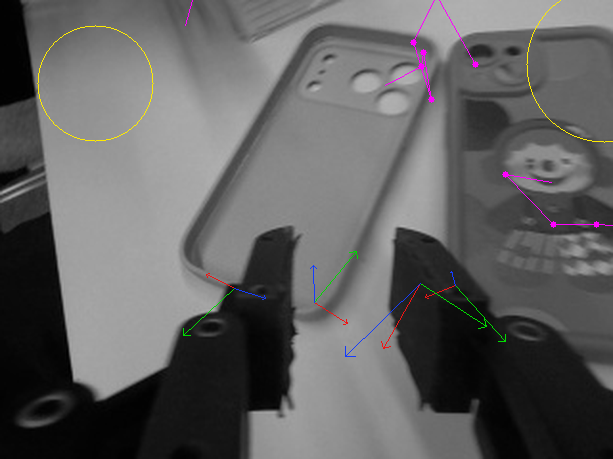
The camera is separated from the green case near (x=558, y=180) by 6.4 inches.
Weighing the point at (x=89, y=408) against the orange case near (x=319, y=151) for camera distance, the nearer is the point at (x=89, y=408).
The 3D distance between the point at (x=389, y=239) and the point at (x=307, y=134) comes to 2.8 inches.
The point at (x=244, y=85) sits 9.4 inches from the camera.
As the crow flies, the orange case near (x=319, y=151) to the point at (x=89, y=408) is 6.4 inches.
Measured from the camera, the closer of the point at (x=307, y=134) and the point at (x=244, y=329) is the point at (x=244, y=329).
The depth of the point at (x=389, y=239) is 7.0 inches.
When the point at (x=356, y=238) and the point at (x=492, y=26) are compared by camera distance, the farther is the point at (x=492, y=26).
